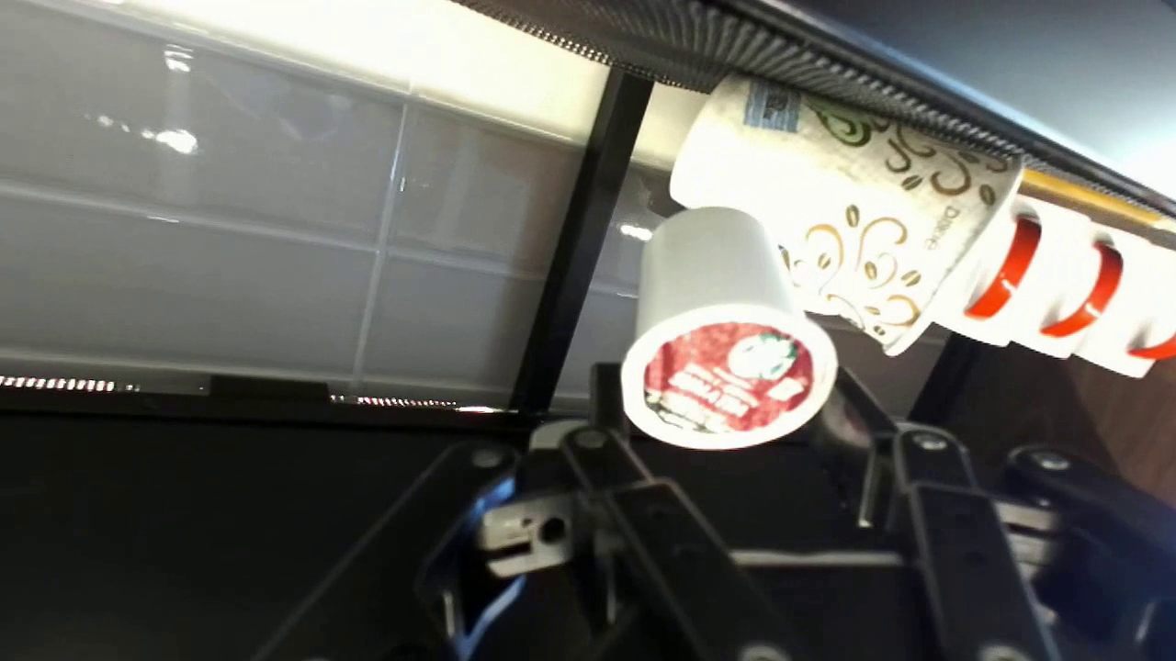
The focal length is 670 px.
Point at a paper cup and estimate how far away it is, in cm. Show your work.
Position in the image: (876, 200)
Edges: (698, 117), (958, 260)
Span in the image = sqrt((958 - 698)^2 + (260 - 117)^2) = 297 px
True span ≈ 11.3 cm
Distance = focal length * true span / span in the image = 670 * 11.3 / 297 = 25.5 cm
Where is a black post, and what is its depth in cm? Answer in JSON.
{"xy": [627, 88], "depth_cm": 47.5}
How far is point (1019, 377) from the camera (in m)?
0.741
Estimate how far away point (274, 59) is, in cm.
39.3
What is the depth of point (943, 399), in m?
0.783
